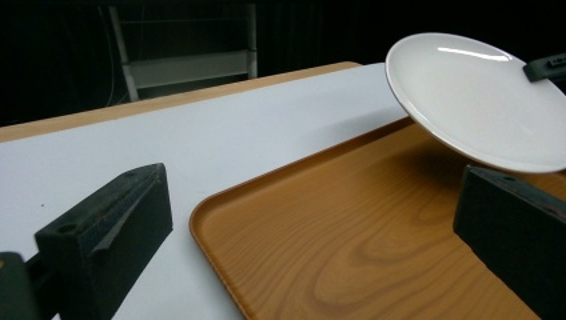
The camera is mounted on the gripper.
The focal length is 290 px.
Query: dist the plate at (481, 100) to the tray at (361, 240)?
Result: about 8.6 inches
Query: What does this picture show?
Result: It shows a robot gripper's view of a white plate being held over a wood-grain tray on a white table.
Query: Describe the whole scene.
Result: A white plate is held up at a tilt by a dark gripper on the right, above a brown wood-grain tray on a white tabletop. Two dark gripper fingers reach in from the left and right edges of the view. The background is mostly dark, with part of a grey metal frame visible behind the table.
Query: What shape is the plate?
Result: The plate is round.
